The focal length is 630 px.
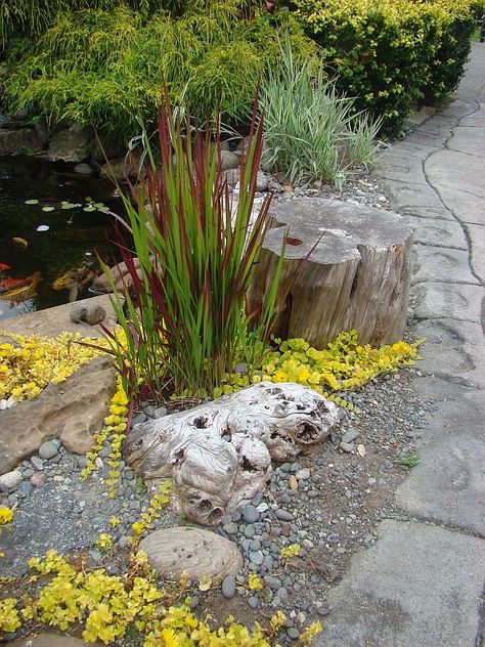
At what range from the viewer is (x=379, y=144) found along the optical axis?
17.0ft

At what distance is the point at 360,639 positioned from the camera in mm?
1494

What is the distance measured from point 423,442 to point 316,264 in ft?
2.46

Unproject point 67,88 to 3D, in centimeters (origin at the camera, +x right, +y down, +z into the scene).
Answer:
(-157, -211, 564)

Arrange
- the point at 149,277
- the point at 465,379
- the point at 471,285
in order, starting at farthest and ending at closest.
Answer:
the point at 471,285 > the point at 465,379 > the point at 149,277

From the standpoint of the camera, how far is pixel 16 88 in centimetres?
607

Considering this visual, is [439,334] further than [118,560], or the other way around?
[439,334]

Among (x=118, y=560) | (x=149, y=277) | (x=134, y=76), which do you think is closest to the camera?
(x=118, y=560)

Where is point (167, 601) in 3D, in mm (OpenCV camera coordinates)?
(-185, 685, 1551)

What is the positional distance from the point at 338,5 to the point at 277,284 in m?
4.44

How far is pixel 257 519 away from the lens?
1.83m

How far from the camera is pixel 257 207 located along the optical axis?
12.4ft

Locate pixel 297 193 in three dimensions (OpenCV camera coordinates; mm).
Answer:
(393, -929, 4516)

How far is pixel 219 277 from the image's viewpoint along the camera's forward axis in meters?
2.09

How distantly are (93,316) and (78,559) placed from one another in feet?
5.21

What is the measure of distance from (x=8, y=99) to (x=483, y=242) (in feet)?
16.3

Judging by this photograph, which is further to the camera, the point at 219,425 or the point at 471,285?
the point at 471,285

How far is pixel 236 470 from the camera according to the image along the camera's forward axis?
6.07 feet

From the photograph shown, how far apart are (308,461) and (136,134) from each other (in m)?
4.45

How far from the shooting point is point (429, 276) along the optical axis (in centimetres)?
340

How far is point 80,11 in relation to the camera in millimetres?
6145

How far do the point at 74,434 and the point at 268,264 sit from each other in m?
0.98
